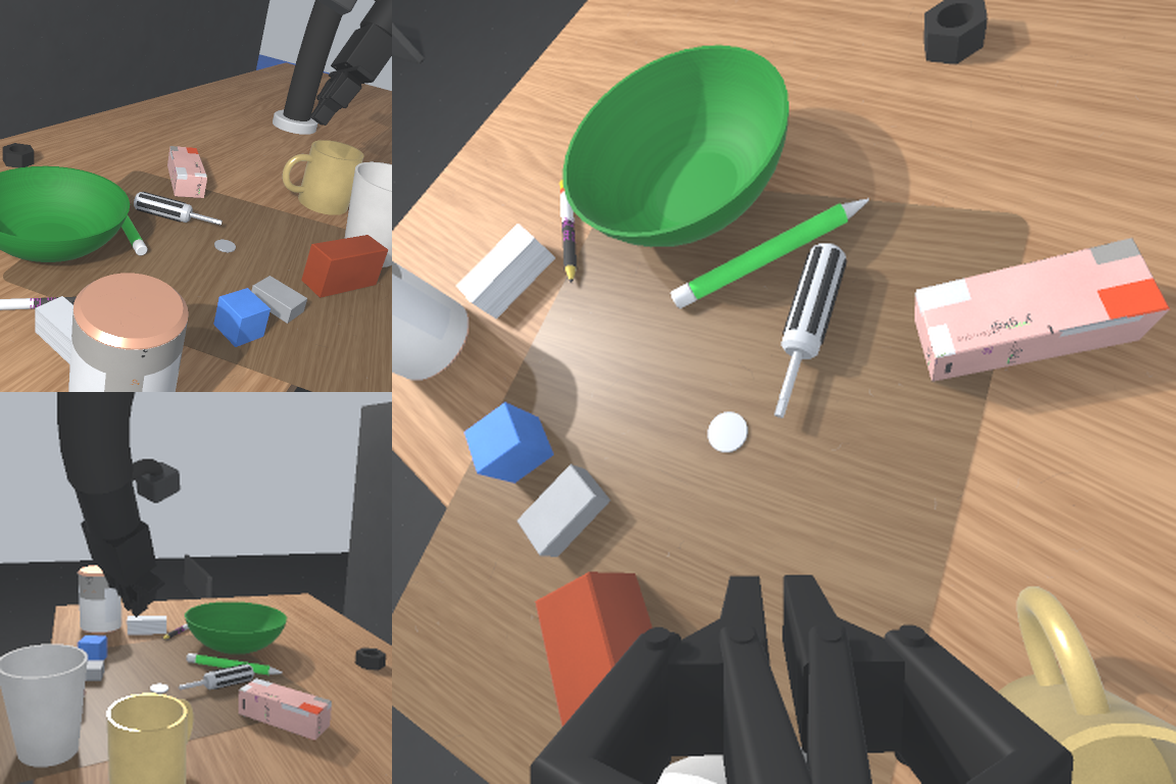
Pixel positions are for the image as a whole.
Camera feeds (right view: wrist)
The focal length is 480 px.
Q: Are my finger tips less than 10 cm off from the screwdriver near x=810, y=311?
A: nope
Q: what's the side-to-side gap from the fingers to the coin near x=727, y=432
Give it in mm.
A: left by 11 mm
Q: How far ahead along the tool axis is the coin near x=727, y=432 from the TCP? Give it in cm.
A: 18.2 cm
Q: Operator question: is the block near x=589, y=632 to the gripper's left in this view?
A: yep
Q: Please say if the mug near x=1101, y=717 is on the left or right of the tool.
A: right
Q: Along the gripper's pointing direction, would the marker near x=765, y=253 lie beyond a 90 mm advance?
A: yep
